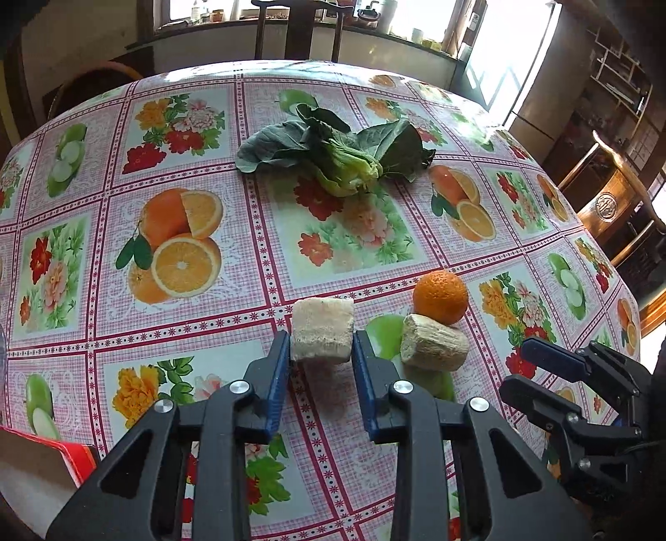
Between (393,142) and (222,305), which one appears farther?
(393,142)

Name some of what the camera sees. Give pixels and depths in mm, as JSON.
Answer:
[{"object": "orange", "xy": [440, 296], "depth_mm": 131}]

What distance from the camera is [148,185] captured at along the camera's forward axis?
6.26 inches

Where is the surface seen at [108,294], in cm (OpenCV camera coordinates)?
(-13.6, 1.4, 12.3)

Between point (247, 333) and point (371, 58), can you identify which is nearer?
point (247, 333)

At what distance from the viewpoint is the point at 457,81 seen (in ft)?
3.736

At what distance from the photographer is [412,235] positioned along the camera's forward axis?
0.183 m

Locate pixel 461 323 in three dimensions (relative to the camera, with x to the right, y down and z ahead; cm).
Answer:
(9.6, 3.4, 15.2)

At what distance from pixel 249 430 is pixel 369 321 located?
0.313ft

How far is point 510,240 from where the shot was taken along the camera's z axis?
0.206m

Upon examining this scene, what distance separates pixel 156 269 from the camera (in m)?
0.137

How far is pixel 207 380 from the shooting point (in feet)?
0.368

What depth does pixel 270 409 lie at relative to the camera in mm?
71

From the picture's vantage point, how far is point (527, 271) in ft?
0.625

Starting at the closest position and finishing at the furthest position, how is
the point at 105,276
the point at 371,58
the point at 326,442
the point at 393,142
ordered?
the point at 326,442 → the point at 105,276 → the point at 393,142 → the point at 371,58

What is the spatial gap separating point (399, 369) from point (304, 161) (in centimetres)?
15.7

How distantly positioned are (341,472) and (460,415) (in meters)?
0.071

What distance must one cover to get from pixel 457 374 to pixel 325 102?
0.275 metres
